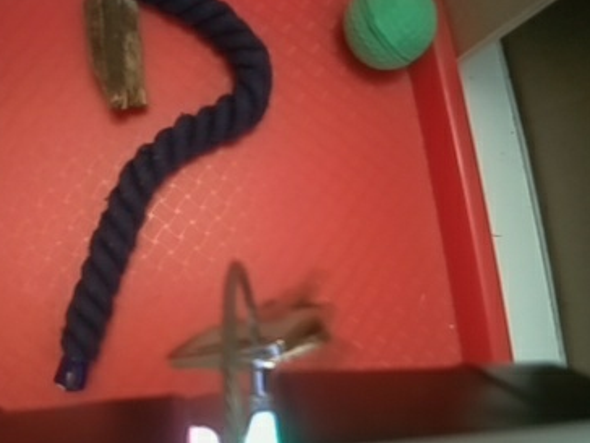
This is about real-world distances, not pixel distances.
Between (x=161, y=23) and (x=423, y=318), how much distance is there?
180 millimetres

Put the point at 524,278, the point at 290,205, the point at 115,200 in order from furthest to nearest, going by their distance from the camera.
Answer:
1. the point at 524,278
2. the point at 290,205
3. the point at 115,200

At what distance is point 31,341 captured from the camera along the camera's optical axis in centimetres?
20.7

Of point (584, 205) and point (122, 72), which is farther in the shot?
point (584, 205)

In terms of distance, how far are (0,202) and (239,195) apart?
101mm

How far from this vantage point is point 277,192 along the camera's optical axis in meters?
0.242

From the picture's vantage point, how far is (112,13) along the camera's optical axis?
0.221 m

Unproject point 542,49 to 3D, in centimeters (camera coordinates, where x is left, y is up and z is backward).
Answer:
(-11.8, 8.2, -26.4)

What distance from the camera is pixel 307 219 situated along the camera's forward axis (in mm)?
244

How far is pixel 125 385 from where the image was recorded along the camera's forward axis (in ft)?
0.707

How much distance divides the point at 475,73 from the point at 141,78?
16.6 centimetres

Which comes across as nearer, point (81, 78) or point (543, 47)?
point (81, 78)

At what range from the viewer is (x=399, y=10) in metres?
0.230

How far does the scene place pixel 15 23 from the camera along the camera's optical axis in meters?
0.219

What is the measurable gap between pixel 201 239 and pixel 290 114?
0.230 ft

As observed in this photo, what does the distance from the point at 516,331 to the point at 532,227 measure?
5.3 cm

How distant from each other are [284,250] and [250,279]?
20mm

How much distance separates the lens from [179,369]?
0.728 feet

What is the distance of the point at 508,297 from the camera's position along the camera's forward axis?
27.4 centimetres

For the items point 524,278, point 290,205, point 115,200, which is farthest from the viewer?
point 524,278

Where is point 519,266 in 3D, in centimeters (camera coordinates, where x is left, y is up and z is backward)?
(-11.3, -2.3, -27.7)

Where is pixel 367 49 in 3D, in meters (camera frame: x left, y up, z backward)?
(-0.031, 0.075, -0.239)
